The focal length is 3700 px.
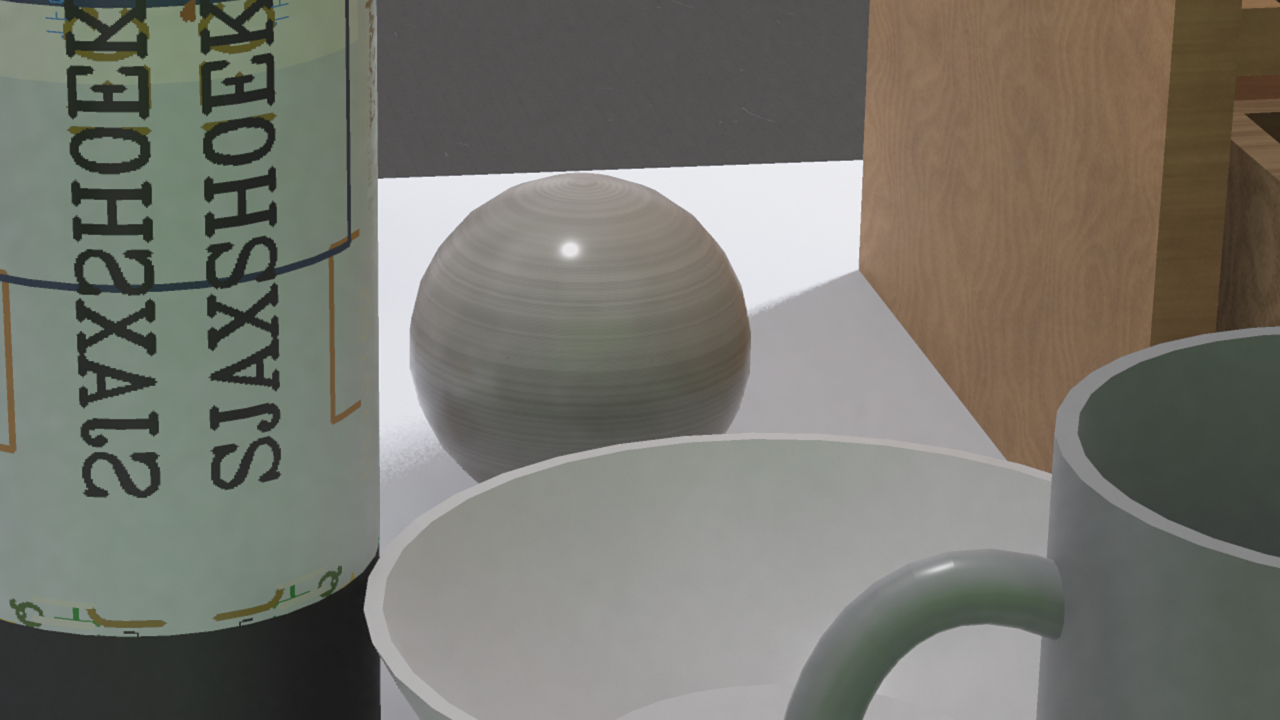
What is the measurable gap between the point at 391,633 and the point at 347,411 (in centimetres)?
3.6

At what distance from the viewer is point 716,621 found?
654mm

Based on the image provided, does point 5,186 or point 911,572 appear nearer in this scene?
point 911,572

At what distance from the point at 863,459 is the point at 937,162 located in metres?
0.147

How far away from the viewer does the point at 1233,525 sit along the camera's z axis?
534 millimetres

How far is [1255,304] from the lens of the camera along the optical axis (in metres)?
0.672

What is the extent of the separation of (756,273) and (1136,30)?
0.682 feet

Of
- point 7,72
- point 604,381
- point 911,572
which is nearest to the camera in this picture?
point 911,572

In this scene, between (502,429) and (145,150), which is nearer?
(145,150)

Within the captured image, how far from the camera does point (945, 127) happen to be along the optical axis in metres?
0.787

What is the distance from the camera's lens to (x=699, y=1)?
12.003 ft

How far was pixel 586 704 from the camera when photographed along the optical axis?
634mm

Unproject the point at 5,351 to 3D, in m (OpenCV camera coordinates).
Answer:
(-0.097, -0.001, 0.567)

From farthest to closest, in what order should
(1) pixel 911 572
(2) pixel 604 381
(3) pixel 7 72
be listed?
(2) pixel 604 381 → (3) pixel 7 72 → (1) pixel 911 572

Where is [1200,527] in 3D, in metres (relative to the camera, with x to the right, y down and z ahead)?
(0.081, 0.024, 0.532)

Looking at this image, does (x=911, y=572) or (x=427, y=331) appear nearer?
(x=911, y=572)

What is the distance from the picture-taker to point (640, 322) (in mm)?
690

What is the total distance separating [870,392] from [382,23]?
9.213 feet

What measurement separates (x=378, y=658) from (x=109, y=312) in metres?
0.091

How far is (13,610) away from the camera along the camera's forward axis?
583mm

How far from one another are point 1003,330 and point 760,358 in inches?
2.85

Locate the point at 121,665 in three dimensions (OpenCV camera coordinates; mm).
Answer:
(-81, 48, 582)

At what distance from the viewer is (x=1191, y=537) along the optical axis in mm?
457
